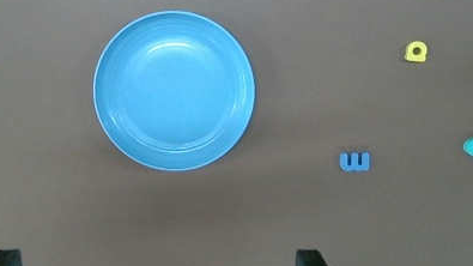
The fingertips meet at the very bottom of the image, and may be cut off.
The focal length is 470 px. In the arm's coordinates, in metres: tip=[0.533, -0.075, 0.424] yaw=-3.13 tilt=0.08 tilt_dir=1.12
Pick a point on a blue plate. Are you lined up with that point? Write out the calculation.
Blue plate: at (174, 88)
Going straight down, the gripper lands at: (192, 81)
Gap right in the image ≈ -0.023 m
Gap up in the image ≈ -0.009 m
Image right, in the arm's axes = (cos(yaw), sin(yaw)) = (cos(-3.13), sin(-3.13)) = (-1.000, -0.012)
Image up, in the arm's axes = (-sin(yaw), cos(yaw)) = (0.012, -1.000)
Move = gap right · image right + gap up · image up = -0.023 · (-1.000, -0.012) + (-0.009) · (0.012, -1.000) = (0.023, 0.009) m
New position = tip + move = (0.533, -0.075) + (0.023, 0.009) = (0.556, -0.066) m
Length of the move = √(0.023² + 0.009²) = 0.025 m
Lined up (within 0.02 m)? 0.025 ≥ 0.02, so no
